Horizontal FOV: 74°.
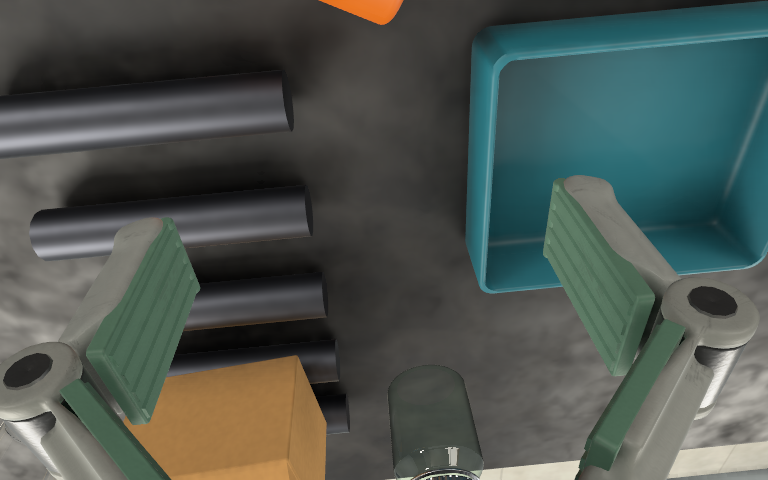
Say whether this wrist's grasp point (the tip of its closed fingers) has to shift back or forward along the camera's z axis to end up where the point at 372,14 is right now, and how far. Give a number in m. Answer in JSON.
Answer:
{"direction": "forward", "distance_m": 0.084}

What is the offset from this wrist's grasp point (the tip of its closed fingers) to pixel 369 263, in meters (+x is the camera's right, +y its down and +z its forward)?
(-0.006, 0.019, 0.226)

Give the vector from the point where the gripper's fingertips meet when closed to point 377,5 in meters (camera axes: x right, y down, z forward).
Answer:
(0.002, -0.097, 0.077)

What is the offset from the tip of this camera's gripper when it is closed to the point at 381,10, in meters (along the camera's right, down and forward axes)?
(0.003, -0.096, 0.080)

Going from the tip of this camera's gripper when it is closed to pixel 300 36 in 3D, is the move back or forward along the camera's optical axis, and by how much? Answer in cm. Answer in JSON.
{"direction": "forward", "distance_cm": 13.1}

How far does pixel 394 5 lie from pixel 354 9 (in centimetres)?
1.9

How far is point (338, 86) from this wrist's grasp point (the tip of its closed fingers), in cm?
17.1

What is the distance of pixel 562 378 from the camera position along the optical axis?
0.458 metres

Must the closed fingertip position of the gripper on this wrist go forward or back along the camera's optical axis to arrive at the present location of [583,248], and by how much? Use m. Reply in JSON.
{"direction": "back", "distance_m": 0.022}

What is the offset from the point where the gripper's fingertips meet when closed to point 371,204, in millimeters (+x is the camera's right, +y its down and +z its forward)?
(-4, -21, 196)

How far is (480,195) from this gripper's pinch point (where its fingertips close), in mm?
162

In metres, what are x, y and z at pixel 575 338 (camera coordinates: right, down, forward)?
(0.161, 0.083, 0.426)

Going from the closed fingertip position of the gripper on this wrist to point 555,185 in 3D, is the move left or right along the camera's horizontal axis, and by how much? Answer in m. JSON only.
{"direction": "right", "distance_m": 0.047}

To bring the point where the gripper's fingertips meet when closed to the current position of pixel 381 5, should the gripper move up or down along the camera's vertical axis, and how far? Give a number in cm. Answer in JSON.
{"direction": "up", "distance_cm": 9.7}

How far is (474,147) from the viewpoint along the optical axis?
28.9cm

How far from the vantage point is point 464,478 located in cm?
35.9

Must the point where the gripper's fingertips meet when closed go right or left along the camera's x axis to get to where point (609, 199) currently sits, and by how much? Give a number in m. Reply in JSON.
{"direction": "right", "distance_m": 0.057}

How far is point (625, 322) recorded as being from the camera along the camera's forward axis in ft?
0.327
